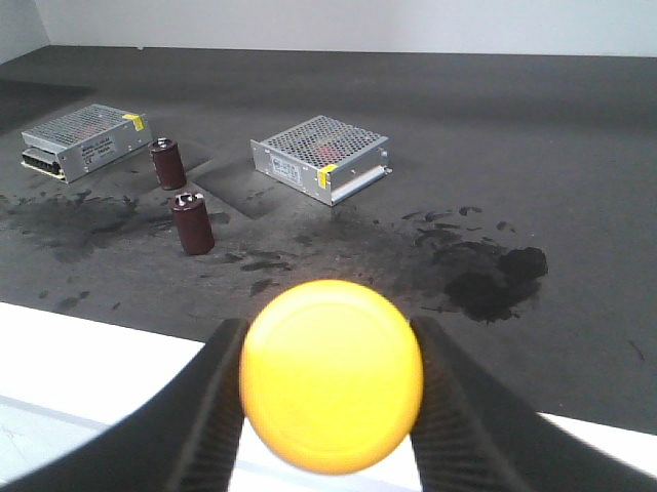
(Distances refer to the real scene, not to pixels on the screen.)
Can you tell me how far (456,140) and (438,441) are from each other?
22.56 inches

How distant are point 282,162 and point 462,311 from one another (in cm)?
25.9

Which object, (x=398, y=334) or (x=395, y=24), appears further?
(x=395, y=24)

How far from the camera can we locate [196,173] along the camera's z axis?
1.970 ft

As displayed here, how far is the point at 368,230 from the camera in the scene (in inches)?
19.09

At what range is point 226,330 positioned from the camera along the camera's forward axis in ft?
0.353

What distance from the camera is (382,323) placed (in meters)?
0.109

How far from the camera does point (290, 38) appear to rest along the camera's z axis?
987 millimetres

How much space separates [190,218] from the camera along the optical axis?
0.447 m

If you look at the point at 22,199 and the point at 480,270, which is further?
the point at 22,199

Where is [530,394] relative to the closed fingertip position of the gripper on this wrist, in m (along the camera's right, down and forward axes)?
(0.129, 0.075, 0.205)

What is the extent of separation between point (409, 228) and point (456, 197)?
0.075 m

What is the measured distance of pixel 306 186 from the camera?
0.535 metres

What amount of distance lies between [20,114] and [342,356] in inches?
34.72

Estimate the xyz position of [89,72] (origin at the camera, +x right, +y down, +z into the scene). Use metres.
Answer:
(-0.450, -0.298, 0.971)

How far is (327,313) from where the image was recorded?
110 millimetres

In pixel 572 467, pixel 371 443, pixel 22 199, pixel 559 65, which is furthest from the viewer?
pixel 559 65

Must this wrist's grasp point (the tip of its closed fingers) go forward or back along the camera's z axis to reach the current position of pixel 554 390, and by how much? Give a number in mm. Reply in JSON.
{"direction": "forward", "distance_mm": 207}

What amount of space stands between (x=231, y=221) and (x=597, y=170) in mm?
391

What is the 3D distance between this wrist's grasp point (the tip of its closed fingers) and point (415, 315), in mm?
279

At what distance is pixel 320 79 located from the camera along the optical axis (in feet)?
2.765

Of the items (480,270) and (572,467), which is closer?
(572,467)

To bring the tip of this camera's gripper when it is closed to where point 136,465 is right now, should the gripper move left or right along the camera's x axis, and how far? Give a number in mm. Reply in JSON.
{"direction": "left", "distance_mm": 24}

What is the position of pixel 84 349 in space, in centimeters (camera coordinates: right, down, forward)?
(-16.7, 8.3, 35.3)

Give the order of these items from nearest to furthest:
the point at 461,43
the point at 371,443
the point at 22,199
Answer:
1. the point at 371,443
2. the point at 22,199
3. the point at 461,43

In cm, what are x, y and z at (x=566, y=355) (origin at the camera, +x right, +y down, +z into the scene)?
(16.3, 8.6, 34.9)

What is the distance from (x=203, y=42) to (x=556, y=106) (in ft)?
2.302
